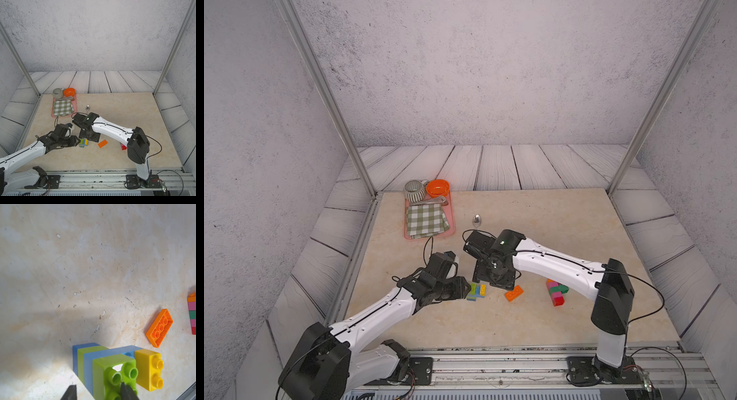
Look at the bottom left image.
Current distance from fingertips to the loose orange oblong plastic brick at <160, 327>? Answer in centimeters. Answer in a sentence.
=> The distance from the fingertips to the loose orange oblong plastic brick at <160, 327> is 18.1 cm.
